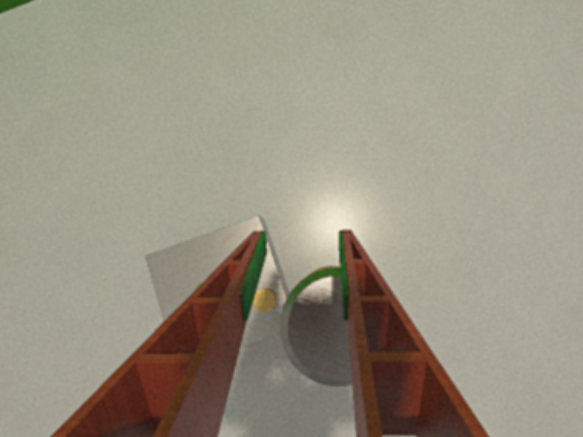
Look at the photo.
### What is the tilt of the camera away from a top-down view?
9 deg

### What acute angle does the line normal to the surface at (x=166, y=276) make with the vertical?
0 deg

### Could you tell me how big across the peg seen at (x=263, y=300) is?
0.6 inches

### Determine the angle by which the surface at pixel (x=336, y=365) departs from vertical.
90 deg

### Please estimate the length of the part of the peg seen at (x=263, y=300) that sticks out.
0.4 inches

